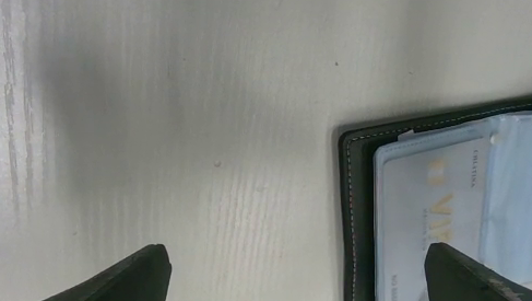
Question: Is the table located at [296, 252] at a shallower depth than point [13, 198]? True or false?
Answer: false

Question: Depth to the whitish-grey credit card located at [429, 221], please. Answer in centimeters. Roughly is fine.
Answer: It's about 21 centimeters away.

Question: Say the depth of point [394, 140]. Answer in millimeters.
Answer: Roughly 196 millimeters.

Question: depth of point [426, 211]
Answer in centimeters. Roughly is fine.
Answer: Maybe 21 centimeters.

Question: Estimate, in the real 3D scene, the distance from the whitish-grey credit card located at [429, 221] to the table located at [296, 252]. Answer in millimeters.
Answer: ~62 millimeters

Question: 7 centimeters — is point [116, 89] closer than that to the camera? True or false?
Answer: false

